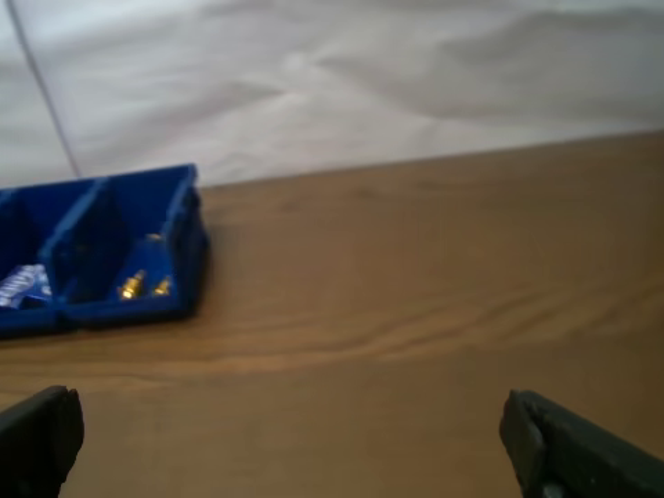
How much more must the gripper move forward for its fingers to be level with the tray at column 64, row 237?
~25.3 centimeters
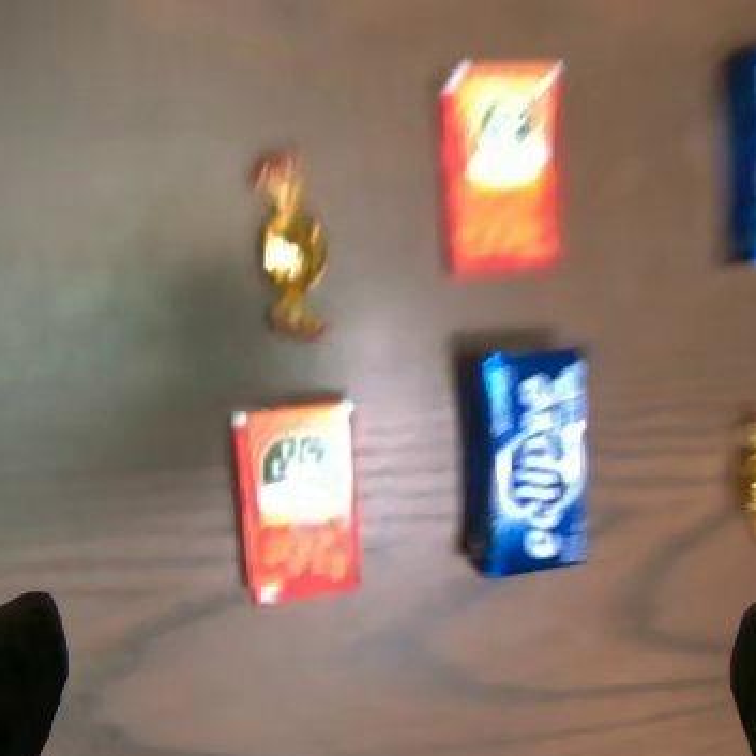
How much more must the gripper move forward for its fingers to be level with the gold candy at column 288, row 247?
~14.7 centimeters
